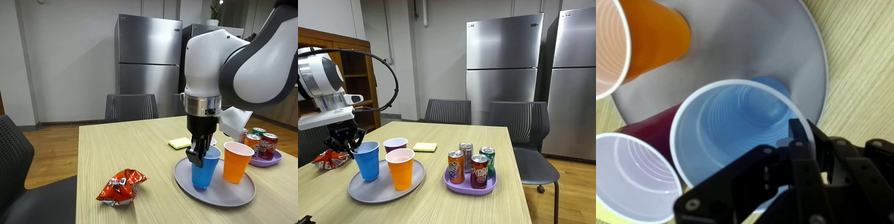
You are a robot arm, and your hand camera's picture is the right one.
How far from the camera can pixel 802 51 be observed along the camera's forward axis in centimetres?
24.4

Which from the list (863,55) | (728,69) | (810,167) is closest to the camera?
(810,167)

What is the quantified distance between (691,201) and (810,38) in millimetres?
207

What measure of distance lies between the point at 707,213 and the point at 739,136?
133 millimetres

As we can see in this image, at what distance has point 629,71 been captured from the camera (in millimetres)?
162

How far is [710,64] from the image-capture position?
27.3 centimetres

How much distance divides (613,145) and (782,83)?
180 mm

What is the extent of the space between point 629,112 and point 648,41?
165mm

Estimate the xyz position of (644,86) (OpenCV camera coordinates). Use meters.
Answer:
(-0.126, -0.032, 0.298)

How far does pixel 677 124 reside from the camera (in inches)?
5.86

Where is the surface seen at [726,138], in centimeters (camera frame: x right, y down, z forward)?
(-1.7, 2.4, 20.2)

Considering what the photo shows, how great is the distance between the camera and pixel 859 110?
254 millimetres

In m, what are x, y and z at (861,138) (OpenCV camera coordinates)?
(0.140, 0.032, 0.264)

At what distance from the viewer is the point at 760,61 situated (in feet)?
0.848

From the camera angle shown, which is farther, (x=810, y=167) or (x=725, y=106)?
(x=725, y=106)

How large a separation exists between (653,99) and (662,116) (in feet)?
0.229

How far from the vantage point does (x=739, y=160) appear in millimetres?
113

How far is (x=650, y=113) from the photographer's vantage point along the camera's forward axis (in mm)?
308

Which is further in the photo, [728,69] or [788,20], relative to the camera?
[728,69]

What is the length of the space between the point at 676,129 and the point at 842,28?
0.194 metres

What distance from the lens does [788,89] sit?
0.856 ft

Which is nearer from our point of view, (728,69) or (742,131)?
(742,131)

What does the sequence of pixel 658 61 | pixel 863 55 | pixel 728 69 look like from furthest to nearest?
pixel 728 69 → pixel 863 55 → pixel 658 61
